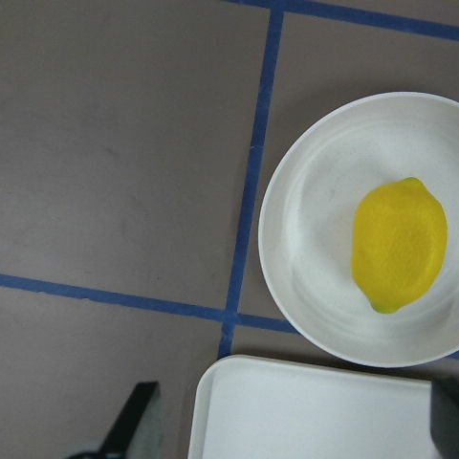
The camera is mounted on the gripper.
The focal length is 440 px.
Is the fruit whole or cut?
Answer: Whole
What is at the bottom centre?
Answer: It is a white tray with rounded corners, partly out of view.
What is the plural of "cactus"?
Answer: Cacti or cactuses
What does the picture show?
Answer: A yellow lemon with green tips sits in a round white dish on a grey surface marked with blue lines, with part of a white tray below it.
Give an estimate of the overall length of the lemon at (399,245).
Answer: 3.4 inches
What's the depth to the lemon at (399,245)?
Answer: 11.1 inches
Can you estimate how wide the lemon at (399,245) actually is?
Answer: 2.3 inches
